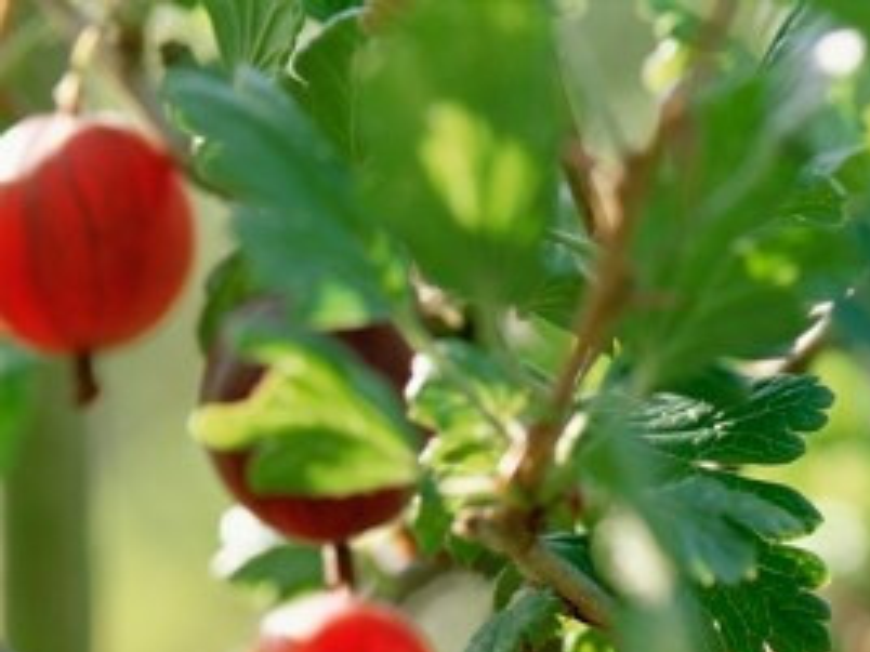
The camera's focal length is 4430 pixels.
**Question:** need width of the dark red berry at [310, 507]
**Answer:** 0.018 meters

